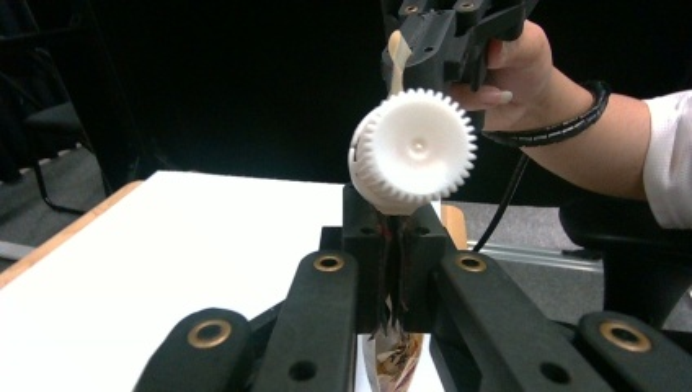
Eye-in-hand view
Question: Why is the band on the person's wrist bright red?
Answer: The band on the person's wrist is black, not bright red.

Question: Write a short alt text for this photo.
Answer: Gripper holding a white toothed part

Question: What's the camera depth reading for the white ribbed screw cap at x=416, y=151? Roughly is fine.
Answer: It's roughly 7 centimeters from the lens.

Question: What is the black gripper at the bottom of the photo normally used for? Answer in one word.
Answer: Grasping

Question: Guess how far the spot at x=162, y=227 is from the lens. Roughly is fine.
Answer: That's 50 centimeters.

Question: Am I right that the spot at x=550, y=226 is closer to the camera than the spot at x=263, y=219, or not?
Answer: nope

